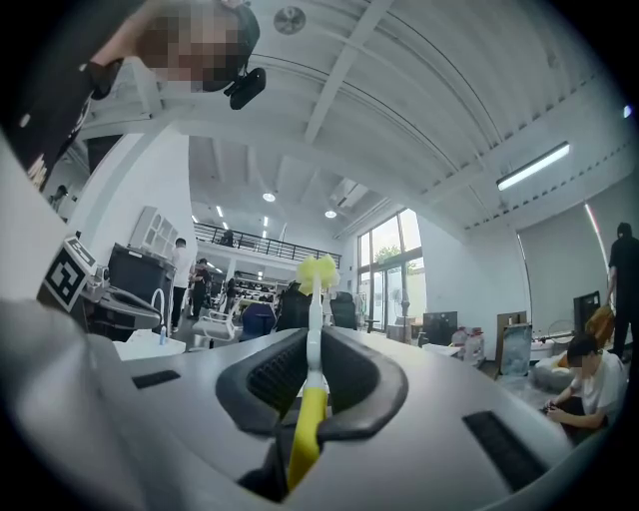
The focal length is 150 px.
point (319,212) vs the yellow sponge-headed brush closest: the yellow sponge-headed brush
